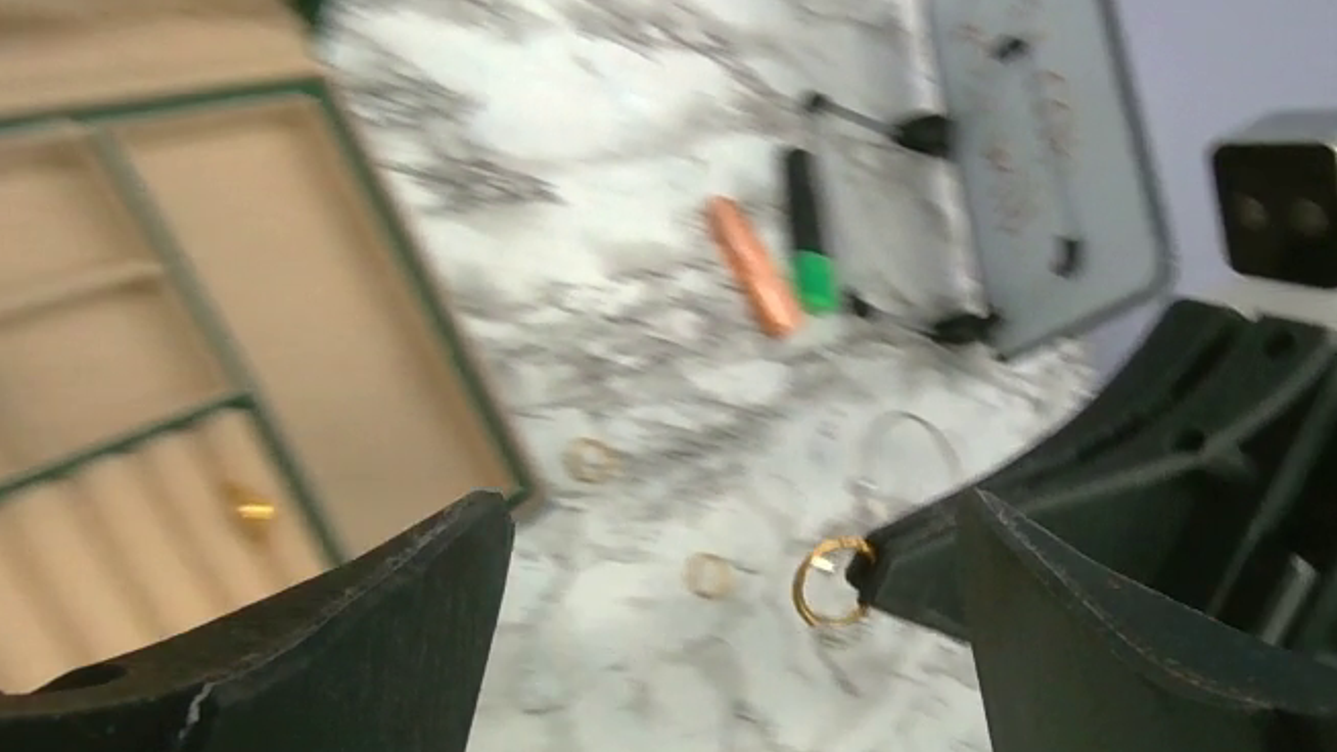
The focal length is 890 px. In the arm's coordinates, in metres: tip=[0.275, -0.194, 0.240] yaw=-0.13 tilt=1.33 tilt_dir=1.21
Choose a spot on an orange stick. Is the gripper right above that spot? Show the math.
Orange stick: at (755, 270)
Spot straight below the gripper: (292, 628)
Offset right in the picture ≈ 0.200 m
Offset up in the picture ≈ 0.210 m
Picture right, in the arm's axes = (cos(yaw), sin(yaw)) = (cos(-0.13), sin(-0.13)) = (0.992, -0.130)
Picture up, in the arm's axes = (-sin(yaw), cos(yaw)) = (0.130, 0.992)
Move = offset right × picture right + offset up × picture up = 0.200 × (0.992, -0.130) + 0.210 × (0.130, 0.992) = (0.226, 0.182) m
Goal = tip + move = (0.275, -0.194) + (0.226, 0.182) = (0.501, -0.012) m
Length of the move = √(0.226² + 0.182²) = 0.290 m
Lined up (within 0.02 m)? 0.290 ≥ 0.02, so no
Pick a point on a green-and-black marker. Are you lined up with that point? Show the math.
Green-and-black marker: at (816, 270)
Spot straight below the gripper: (292, 628)
Offset right in the picture ≈ 0.246 m
Offset up in the picture ≈ 0.227 m
Picture right, in the arm's axes = (cos(yaw), sin(yaw)) = (cos(-0.13), sin(-0.13)) = (0.992, -0.130)
Picture up, in the arm's axes = (-sin(yaw), cos(yaw)) = (0.130, 0.992)
Move = offset right × picture right + offset up × picture up = 0.246 × (0.992, -0.130) + 0.227 × (0.130, 0.992) = (0.274, 0.193) m
Goal = tip + move = (0.275, -0.194) + (0.274, 0.193) = (0.549, -0.001) m
Length of the move = √(0.274² + 0.193²) = 0.335 m
Lined up (within 0.02 m)? 0.335 ≥ 0.02, so no
